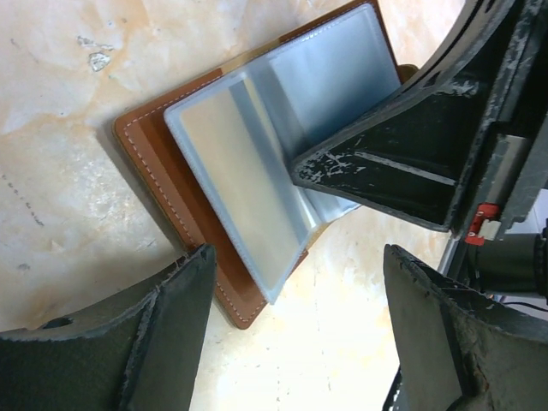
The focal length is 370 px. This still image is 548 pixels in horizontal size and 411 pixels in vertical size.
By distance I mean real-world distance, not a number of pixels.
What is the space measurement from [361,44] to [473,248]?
253 millimetres

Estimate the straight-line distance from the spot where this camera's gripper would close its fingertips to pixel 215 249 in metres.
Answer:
0.033

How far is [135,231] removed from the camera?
0.141 metres

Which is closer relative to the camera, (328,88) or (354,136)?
(354,136)

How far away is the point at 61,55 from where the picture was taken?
12.7 cm

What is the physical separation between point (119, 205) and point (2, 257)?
0.123 feet

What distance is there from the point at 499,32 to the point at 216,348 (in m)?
0.168

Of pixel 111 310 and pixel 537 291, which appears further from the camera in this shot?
pixel 537 291

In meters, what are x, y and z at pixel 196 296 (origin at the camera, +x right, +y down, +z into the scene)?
(-0.025, 0.030, 0.124)

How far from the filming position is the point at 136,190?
0.466 feet

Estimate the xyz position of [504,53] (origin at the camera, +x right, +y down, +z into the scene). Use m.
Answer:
(0.083, -0.055, 0.127)

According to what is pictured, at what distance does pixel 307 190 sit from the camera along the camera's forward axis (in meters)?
0.198

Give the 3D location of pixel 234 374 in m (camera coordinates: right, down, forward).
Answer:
(-0.018, 0.076, 0.168)

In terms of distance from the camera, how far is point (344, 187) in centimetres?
18.1

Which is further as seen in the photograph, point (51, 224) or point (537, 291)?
point (537, 291)

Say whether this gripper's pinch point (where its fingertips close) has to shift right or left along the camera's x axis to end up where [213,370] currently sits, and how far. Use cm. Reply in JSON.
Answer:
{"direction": "left", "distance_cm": 3.6}

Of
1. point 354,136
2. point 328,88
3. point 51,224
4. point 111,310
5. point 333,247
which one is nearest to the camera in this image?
point 111,310

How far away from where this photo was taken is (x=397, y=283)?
0.124 meters

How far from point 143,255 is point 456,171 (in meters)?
0.133

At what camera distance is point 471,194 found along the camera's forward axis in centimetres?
14.8

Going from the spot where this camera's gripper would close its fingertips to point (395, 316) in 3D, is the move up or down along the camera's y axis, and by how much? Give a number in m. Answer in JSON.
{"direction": "down", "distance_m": 0.019}

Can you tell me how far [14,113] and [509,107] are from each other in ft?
0.557

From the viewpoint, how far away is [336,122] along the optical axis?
19.9 cm

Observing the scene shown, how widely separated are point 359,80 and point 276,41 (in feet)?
0.162

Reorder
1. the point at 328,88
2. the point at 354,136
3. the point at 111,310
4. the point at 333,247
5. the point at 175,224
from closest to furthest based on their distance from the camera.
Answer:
the point at 111,310, the point at 175,224, the point at 354,136, the point at 328,88, the point at 333,247

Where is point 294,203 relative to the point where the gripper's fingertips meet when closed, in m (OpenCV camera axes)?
(0.001, -0.020, 0.043)

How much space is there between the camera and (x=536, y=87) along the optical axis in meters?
0.130
